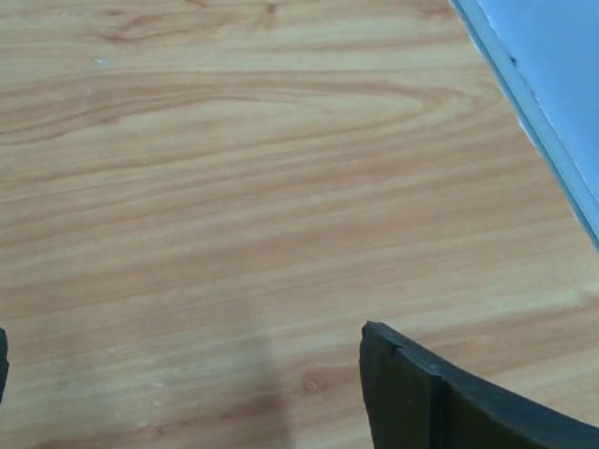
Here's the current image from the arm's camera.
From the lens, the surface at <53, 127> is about 220 mm away.
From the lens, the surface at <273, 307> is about 214 mm away.
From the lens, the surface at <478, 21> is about 366 mm away.
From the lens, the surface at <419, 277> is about 241 mm away.
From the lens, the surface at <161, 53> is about 255 mm away.
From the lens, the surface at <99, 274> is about 199 mm away.
